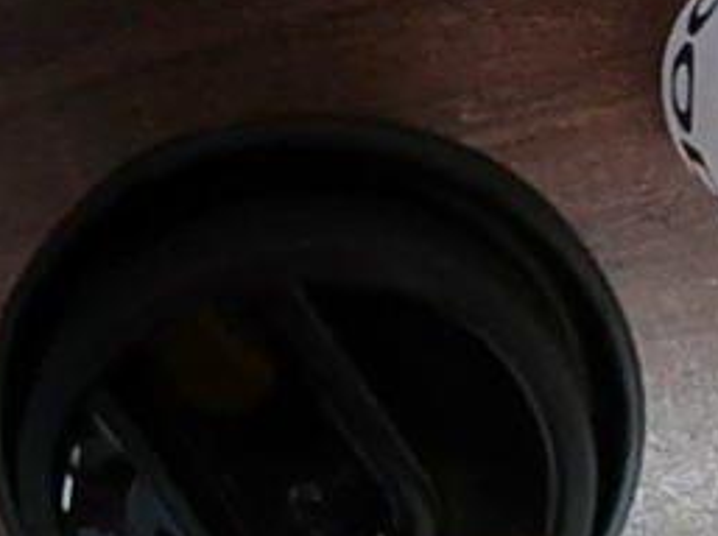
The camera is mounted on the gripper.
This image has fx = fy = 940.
**Question:** Roughly how far is pixel x=191, y=467 from pixel x=188, y=503 in the actual scene in centimeters?
**Answer:** 0.4

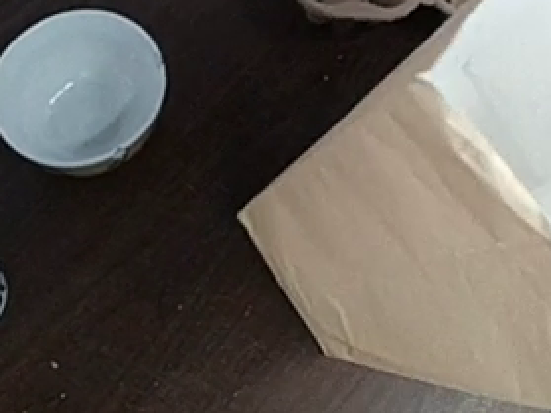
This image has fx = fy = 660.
**Question:** Roughly how far is pixel x=66, y=311 from pixel x=2, y=289 in the actual scene in centimeters?
**Answer:** 4.4

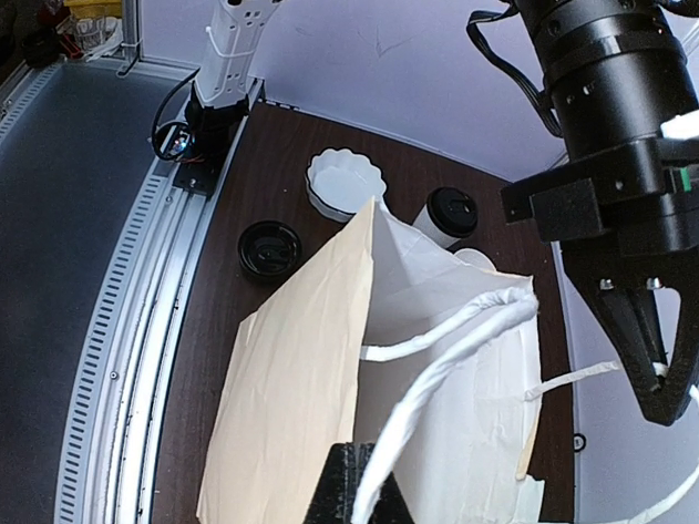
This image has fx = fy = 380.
**Question:** Roughly how far is pixel x=238, y=225 from pixel x=155, y=225 in the actual scene in centimeters?
**Answer:** 12.9

